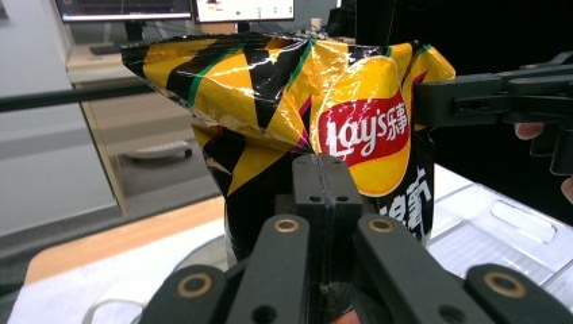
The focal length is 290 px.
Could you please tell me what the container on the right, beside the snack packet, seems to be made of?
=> Clear plastic
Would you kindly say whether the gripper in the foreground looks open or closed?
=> It looks closed
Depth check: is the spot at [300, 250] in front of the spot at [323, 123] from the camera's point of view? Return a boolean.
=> true
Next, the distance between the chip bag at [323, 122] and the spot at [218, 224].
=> 44 centimeters
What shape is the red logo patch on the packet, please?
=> Roughly oval, like a banner
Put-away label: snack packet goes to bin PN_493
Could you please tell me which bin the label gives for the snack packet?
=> PN_493
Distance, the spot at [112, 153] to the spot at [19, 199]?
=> 39 centimeters
